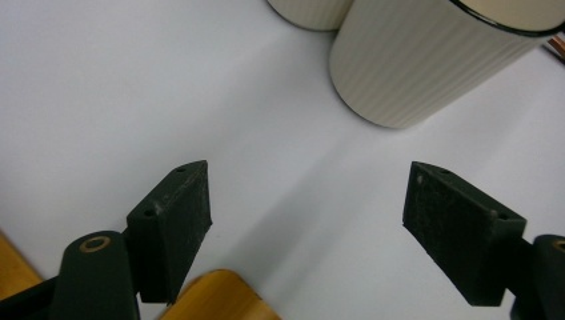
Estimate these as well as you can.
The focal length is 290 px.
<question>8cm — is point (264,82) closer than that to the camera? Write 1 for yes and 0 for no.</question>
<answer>0</answer>
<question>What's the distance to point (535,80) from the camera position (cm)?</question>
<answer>about 25.0cm</answer>
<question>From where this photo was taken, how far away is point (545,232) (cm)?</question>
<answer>about 20.0cm</answer>
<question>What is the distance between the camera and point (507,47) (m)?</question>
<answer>about 0.117m</answer>
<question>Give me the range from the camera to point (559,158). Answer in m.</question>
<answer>about 0.226m</answer>
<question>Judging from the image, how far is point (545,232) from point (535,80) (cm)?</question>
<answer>about 13.5cm</answer>
